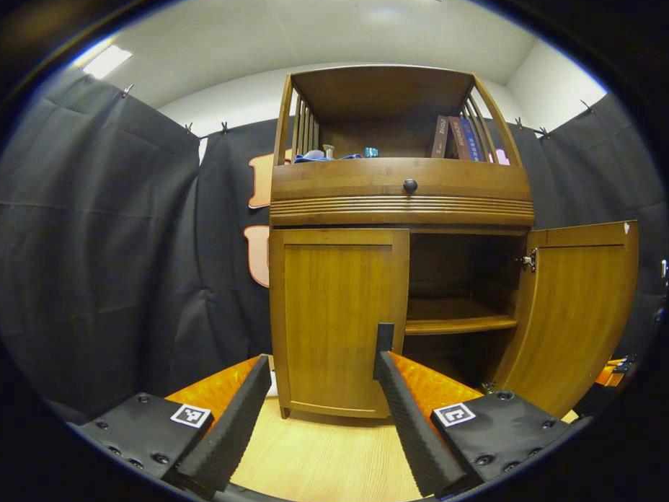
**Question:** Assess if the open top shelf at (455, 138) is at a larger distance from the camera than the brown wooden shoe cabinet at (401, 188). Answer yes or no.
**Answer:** Yes

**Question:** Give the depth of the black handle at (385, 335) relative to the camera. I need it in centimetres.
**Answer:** 40.5 cm

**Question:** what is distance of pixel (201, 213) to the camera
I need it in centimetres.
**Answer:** 108.7 cm

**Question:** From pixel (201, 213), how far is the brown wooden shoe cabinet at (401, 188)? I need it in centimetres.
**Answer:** 108.6 cm

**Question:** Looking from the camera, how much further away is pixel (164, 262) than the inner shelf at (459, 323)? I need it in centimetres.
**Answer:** 41.3 cm

